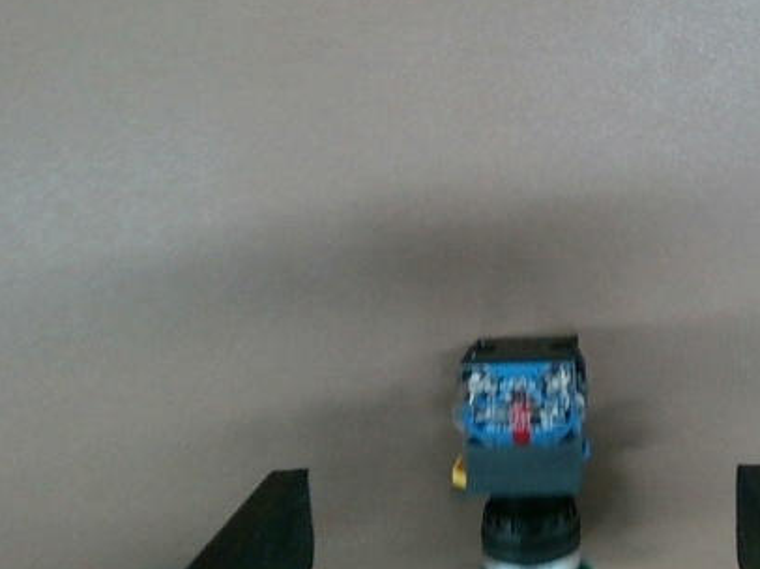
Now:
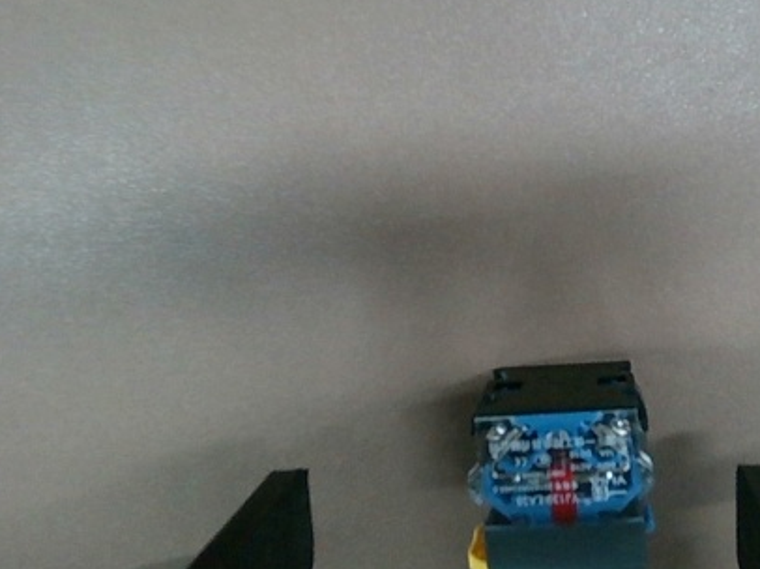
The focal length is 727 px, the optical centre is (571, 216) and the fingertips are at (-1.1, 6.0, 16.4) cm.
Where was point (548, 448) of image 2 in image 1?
[511, 389]
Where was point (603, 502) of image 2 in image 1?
[549, 431]
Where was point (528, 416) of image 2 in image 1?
[498, 364]
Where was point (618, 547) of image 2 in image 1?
[560, 465]
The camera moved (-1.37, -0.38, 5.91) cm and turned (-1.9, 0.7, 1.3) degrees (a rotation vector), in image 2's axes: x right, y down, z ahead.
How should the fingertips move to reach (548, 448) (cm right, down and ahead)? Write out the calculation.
Match in image 1: (511, 389)
Lens distortion: small
Without the rotation = (511, 389) rotated by (1.9, -0.7, -1.3) degrees = (506, 365)
Disparity in y = 365 - 448 = -83 px
Pixels from centre = 365 - 216 = 149 px
Depth = (focal length · move down - pixels from centre · move ahead) / disparity = (727 · (-0.38) - 149 · 5.91) / (-83) = (-276.26 - 880.59) / (-83) = -1156.85 / (-83) = 13.9 cm
Right of the camera = (x - centre x) · depth / focal length = (548 - 571) · 13.9 / 727 = -0.4 cm
Down from the camera = (y - centre y) · depth / focal length = (448 - 216) · 13.9 / 727 = 4.4 cm
From the fingertips = (right, down, depth) - fingertips = (-0.4, 4.4, 13.9) - (-1.1, 6.0, 16.4) = (0.7, -1.6, -2.5) cm
Would the fingertips close on that exact spot? maybe
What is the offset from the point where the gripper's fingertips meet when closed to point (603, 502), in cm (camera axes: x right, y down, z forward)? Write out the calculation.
Match in image 1: (549, 431)
Lens distortion: small
Without the rotation = (549, 431) rotated by (1.9, -0.7, -1.3) degrees = (545, 406)
Disparity in y = 406 - 502 = -96 px
Pixels from centre = 406 - 216 = 190 px
Depth = (focal length · move down - pixels from centre · move ahead) / disparity = (727 · (-0.38) - 190 · 5.91) / (-96) = (-276.26 - 1122.9) / (-96) = -1399.16 / (-96) = 14.6 cm
Right of the camera = (x - centre x) · depth / focal length = (603 - 571) · 14.6 / 727 = 0.6 cm
Down from the camera = (y - centre y) · depth / focal length = (502 - 216) · 14.6 / 727 = 5.7 cm
From the fingertips = (right, down, depth) - fingertips = (0.6, 5.7, 14.6) - (-1.1, 6.0, 16.4) = (1.7, -0.3, -1.8) cm
Would the fingertips close on that exact spot? yes
